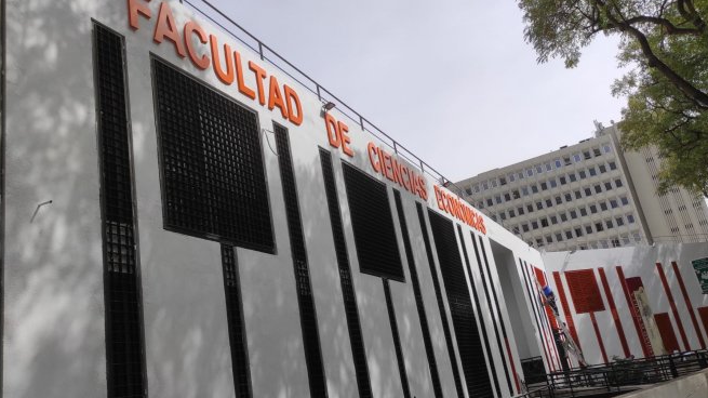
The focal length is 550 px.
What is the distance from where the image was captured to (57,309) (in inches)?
271

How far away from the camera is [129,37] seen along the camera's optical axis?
9.41 metres

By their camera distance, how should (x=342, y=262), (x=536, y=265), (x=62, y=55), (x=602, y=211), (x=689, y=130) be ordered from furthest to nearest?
(x=602, y=211)
(x=536, y=265)
(x=689, y=130)
(x=342, y=262)
(x=62, y=55)

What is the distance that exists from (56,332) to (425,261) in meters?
12.7

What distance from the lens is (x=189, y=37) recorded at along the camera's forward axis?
1080 centimetres

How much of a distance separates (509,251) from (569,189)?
164 feet

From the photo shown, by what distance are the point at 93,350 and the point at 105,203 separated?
2079 millimetres

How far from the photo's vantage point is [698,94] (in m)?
12.8

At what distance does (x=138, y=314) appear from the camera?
25.8ft

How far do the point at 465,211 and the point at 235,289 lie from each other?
16.2 metres

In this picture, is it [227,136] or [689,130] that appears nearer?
[227,136]

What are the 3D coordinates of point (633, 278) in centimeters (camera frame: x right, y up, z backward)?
(1880, -534, -3609)

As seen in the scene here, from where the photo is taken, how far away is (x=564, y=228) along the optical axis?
2899 inches

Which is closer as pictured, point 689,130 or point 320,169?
point 320,169

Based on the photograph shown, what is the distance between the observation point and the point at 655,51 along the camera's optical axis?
19040 millimetres

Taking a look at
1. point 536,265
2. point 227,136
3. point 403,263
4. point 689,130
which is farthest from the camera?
point 536,265

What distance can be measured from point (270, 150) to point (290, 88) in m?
2.43

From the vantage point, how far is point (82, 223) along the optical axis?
755 cm

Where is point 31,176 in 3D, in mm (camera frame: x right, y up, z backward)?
(-4118, 282, -7158)

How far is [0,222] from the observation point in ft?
21.9

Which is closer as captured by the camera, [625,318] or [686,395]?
[686,395]

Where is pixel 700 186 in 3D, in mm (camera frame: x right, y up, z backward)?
(16342, 583, -25229)

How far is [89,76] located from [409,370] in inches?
398
